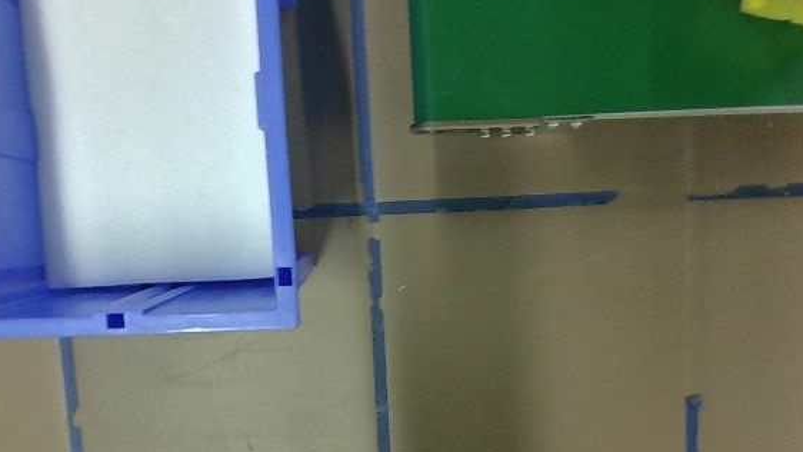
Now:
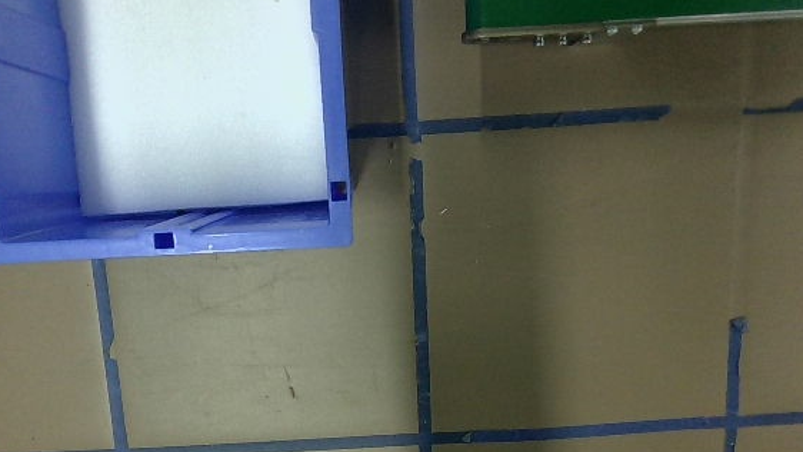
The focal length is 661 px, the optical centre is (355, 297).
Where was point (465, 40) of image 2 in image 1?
[413, 131]
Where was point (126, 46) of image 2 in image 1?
[95, 130]
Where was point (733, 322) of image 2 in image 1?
[689, 400]
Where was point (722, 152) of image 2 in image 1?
[671, 234]
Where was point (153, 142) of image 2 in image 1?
[119, 220]
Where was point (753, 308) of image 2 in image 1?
[708, 386]
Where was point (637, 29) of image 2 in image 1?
[577, 123]
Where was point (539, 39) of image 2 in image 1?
[484, 131]
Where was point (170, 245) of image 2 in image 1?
[121, 325]
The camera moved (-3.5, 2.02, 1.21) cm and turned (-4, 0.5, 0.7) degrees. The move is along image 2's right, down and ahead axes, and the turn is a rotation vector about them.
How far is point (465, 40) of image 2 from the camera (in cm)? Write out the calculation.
Match in image 1: (413, 131)
Lens distortion: small
Without the rotation = (413, 131) rotated by (4, -0.5, -0.7) degrees = (406, 80)
Shift in x = 406 - 465 = -59 px
Pixels from centre = 406 - 355 = 51 px
Depth = (focal length × move right - pixels from centre × move ahead) / shift = (661 × (-3.5) - 51 × 1.21) / (-59) = (-2313.5 - 61.71) / (-59) = -2375.21 / (-59) = 40.3 cm
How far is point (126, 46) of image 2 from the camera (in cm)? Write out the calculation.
Match in image 1: (95, 130)
Lens distortion: small
Without the rotation = (95, 130) rotated by (4, -0.5, -0.7) degrees = (81, 83)
Shift in x = 81 - 126 = -45 px
Pixels from centre = 81 - 355 = -274 px
Depth = (focal length × move right - pixels from centre × move ahead) / shift = (661 × (-3.5) - (-274) × 1.21) / (-45) = (-2313.5 - (-331.54)) / (-45) = -1981.96 / (-45) = 44.0 cm
